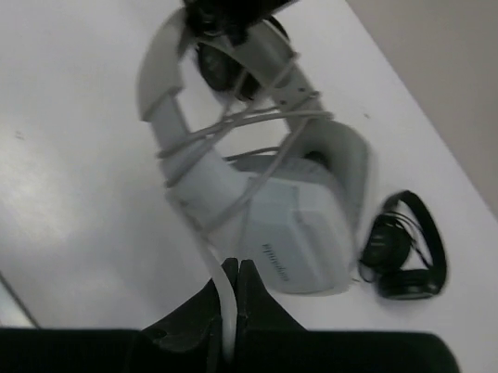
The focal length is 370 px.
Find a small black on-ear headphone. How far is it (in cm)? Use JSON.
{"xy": [391, 238], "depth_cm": 47.6}
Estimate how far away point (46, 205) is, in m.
0.358
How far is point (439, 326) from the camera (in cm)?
54.7
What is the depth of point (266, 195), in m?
0.219
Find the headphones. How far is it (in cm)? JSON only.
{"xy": [285, 209], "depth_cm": 21.3}
